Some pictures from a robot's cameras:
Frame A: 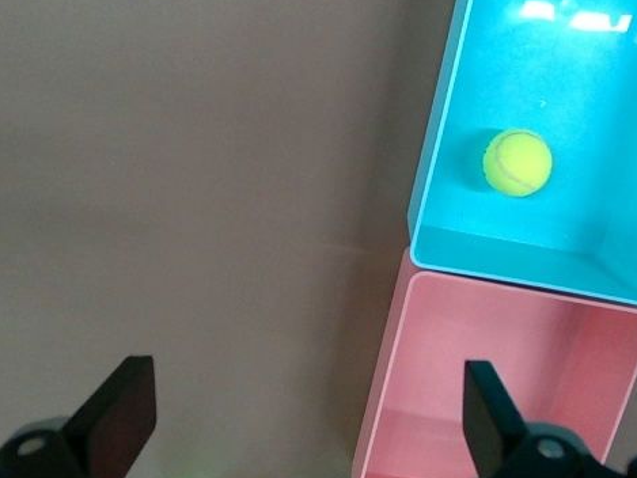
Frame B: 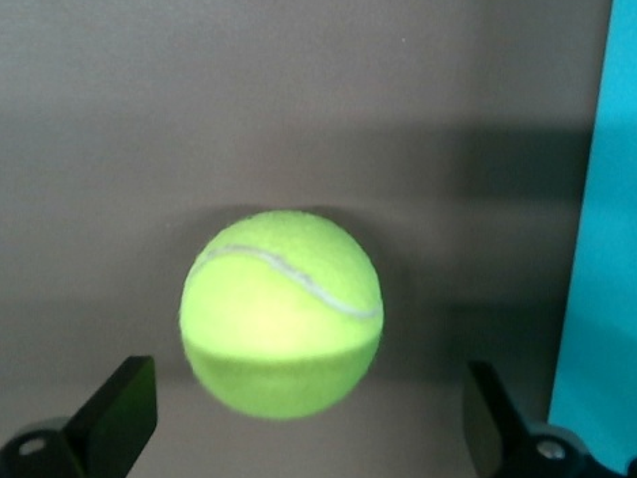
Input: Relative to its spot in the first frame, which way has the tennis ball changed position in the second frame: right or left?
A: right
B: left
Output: B: left
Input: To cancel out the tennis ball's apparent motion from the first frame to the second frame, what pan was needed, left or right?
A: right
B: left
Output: B: left
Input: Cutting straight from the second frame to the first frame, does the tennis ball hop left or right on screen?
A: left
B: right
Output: B: right
